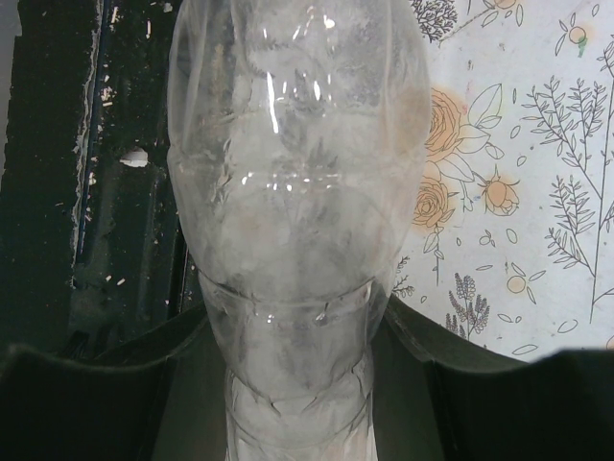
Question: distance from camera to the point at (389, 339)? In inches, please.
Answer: Approximately 3.5 in.

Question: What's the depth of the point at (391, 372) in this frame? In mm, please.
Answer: Approximately 88 mm.

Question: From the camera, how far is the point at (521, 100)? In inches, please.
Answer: Approximately 7.7 in.

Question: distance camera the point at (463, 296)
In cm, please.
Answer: Approximately 20.1 cm.

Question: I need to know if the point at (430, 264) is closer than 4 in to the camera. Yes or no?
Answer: No.

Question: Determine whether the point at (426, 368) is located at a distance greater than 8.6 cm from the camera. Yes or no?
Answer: No.

